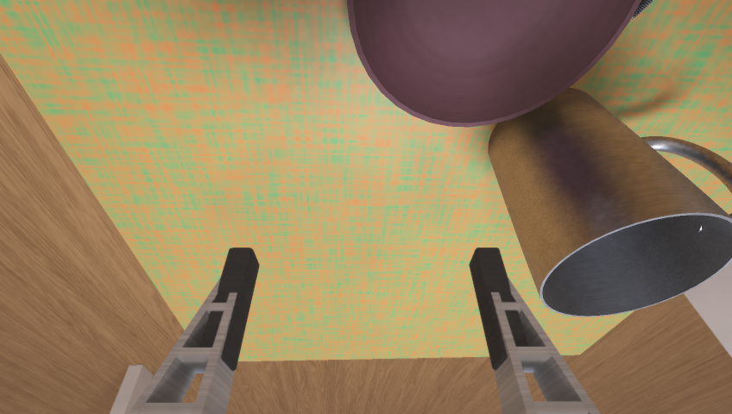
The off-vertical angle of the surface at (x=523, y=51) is 60 degrees.
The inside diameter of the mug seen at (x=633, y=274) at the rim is 90 millimeters.
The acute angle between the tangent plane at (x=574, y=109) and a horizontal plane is 86 degrees.
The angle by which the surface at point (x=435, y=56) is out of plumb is 67 degrees.
